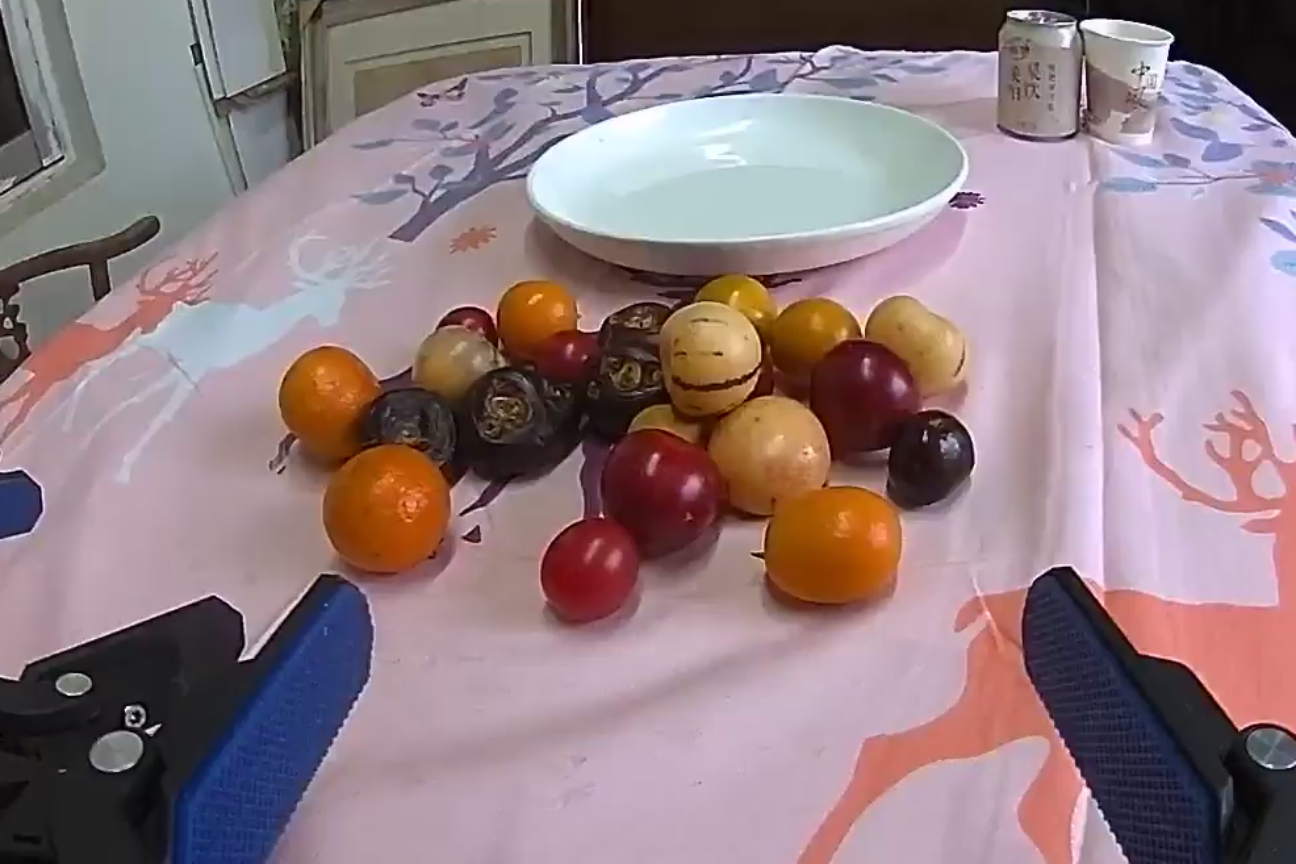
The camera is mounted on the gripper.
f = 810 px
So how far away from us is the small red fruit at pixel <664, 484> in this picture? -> 24.6 cm
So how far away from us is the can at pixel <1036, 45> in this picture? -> 51.7 cm
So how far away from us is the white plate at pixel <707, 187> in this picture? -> 50.5 cm
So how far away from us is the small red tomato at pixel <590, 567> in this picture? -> 23.0 cm
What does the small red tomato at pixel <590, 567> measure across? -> 3.0 cm
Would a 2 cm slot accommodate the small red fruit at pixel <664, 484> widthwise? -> no
